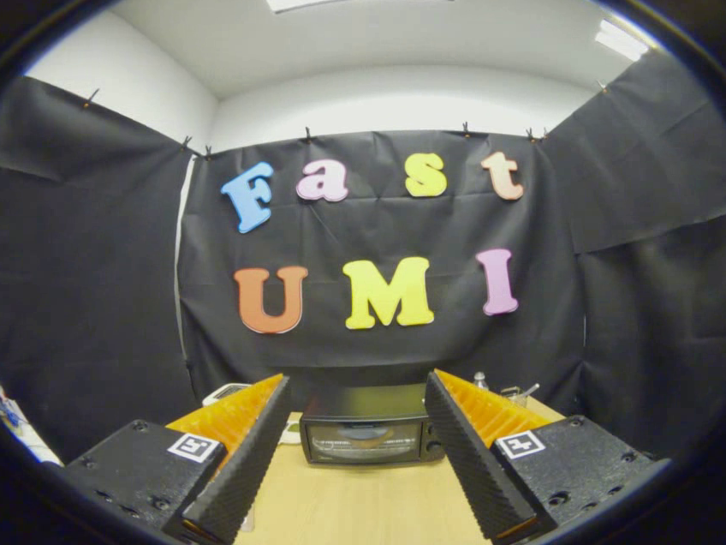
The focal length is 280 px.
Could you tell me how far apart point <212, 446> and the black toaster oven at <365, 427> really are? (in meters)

0.542 m

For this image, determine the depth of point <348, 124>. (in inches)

52.6 in

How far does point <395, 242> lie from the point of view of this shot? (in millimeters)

1092 mm

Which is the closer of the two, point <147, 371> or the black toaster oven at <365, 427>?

the black toaster oven at <365, 427>

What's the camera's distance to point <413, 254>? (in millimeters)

1088 mm

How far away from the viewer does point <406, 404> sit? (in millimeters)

605 mm

